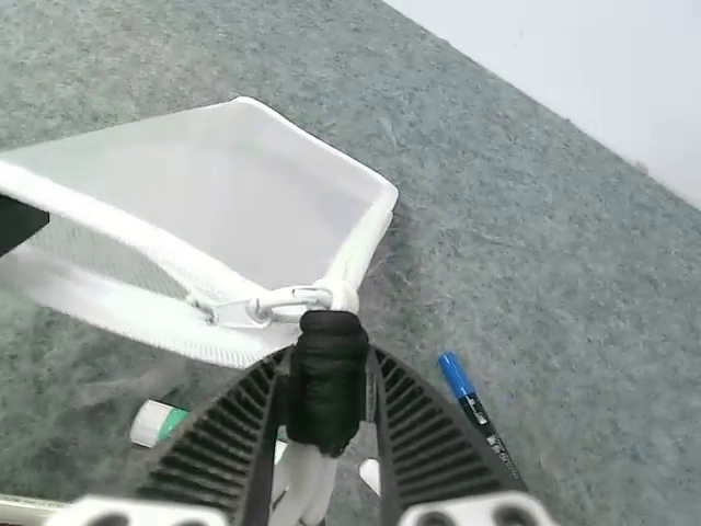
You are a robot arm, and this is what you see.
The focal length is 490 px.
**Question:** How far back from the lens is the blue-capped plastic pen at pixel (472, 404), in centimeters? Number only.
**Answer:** 26.8

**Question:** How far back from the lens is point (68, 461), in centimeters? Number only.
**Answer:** 22.4

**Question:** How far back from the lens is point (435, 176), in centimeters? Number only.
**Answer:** 34.2

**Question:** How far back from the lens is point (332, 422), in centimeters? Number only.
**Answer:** 12.4

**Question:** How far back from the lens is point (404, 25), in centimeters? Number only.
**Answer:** 41.6

